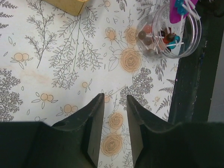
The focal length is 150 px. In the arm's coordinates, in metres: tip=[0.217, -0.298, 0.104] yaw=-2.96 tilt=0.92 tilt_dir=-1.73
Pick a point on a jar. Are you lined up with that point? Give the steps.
Jar: at (169, 35)
Going straight down, the gripper lands at: (93, 89)
Gap right in the picture ≈ 0.127 m
Gap up in the picture ≈ 0.093 m
Picture right, in the arm's axes = (cos(yaw), sin(yaw)) = (cos(-2.96), sin(-2.96)) = (-0.984, -0.181)
Picture up, in the arm's axes = (-sin(yaw), cos(yaw)) = (0.181, -0.984)
Move = gap right × picture right + gap up × picture up = 0.127 × (-0.984, -0.181) + 0.093 × (0.181, -0.984) = (-0.108, -0.114) m
New position = tip + move = (0.217, -0.298) + (-0.108, -0.114) = (0.109, -0.412) m
Distance to move = √((-0.108)² + (-0.114)²) = 0.157 m
Lined up (within 0.02 m)? 0.157 ≥ 0.02, so no
